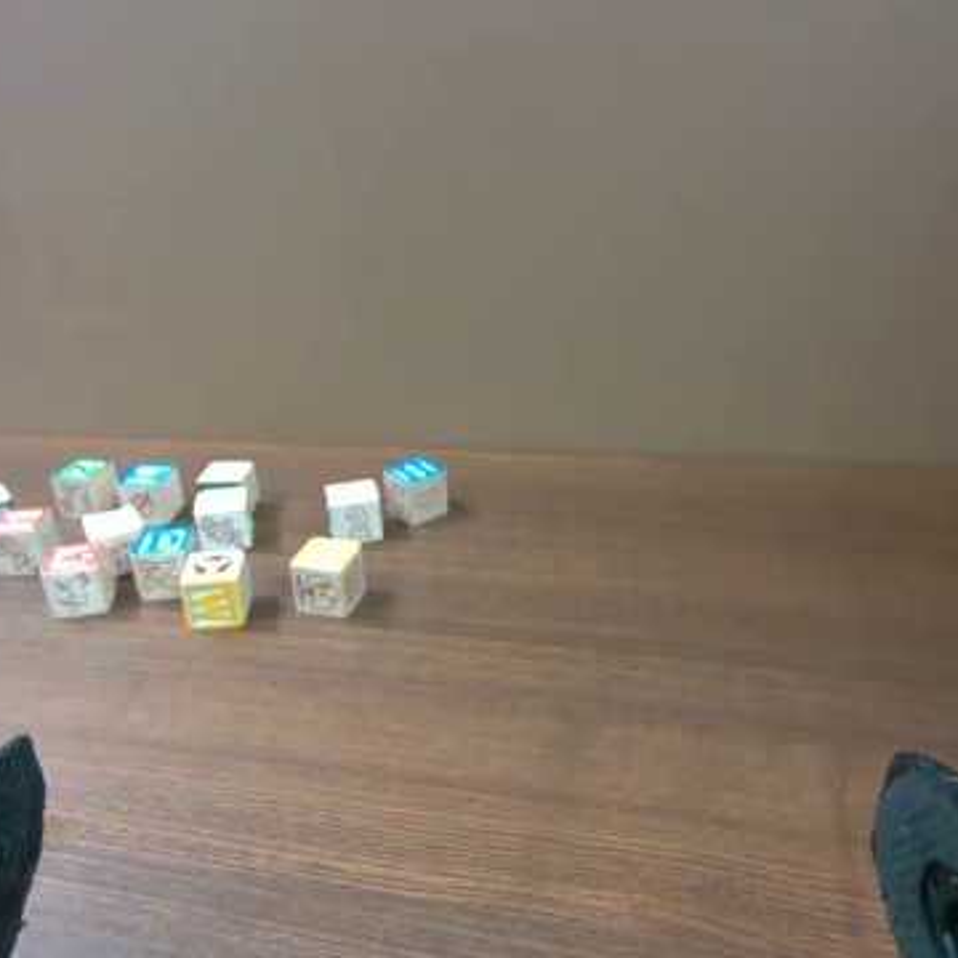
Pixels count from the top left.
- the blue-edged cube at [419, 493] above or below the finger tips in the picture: above
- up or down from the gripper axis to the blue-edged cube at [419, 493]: down
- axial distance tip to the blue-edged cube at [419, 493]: 41.3 centimetres
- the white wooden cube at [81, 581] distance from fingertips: 42.1 centimetres
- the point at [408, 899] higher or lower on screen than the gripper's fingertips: lower
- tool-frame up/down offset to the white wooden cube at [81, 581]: down: 17.2 centimetres
